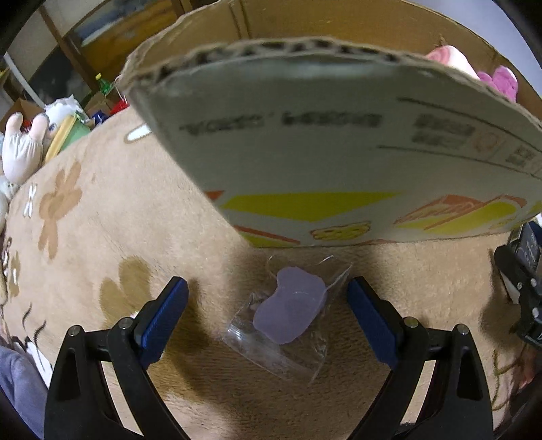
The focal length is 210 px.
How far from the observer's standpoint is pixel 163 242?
0.137 meters

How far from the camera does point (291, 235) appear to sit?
0.324 feet

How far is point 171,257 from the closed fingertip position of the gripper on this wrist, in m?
0.067

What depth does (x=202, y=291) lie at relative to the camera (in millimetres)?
121

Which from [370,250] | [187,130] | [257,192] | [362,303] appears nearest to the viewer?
[187,130]

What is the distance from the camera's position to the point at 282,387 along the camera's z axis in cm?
9.3

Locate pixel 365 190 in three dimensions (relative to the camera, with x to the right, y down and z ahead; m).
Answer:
(0.027, -0.008, 0.053)

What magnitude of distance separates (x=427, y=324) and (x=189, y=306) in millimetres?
152

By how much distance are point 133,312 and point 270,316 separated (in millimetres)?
106

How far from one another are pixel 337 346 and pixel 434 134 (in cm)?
11.2

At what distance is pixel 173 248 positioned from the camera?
134 mm

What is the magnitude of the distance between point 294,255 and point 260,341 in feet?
0.179

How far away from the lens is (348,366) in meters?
0.092

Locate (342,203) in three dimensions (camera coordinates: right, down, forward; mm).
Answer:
(23, -5, 62)

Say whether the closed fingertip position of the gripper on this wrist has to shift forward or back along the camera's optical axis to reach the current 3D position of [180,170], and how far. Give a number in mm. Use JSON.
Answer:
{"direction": "forward", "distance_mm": 26}

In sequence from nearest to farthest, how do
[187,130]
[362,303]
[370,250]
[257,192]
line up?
[187,130] < [257,192] < [362,303] < [370,250]

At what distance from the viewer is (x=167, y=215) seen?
144mm

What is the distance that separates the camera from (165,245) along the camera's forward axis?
0.445 feet

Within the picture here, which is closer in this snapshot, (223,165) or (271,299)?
(223,165)

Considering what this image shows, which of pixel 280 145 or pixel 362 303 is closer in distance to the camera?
pixel 280 145

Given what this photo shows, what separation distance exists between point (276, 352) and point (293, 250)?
0.062 meters

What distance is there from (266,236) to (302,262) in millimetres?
31

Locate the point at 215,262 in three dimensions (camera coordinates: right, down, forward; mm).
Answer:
(-33, 26, 126)

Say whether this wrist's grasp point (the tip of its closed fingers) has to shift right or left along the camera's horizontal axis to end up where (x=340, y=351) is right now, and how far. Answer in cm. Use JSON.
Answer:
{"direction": "right", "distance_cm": 4.1}

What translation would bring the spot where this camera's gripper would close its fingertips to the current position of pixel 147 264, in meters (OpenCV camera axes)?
(-0.088, -0.003, 0.002)

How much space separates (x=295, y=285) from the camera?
4.15 inches
